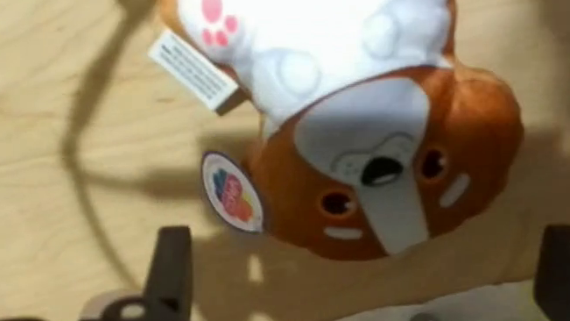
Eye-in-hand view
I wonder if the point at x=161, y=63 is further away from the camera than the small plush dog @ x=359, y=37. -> yes
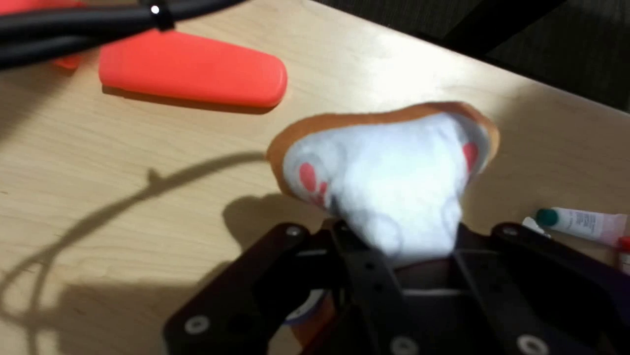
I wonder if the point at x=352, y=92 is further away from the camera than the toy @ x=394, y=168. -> yes
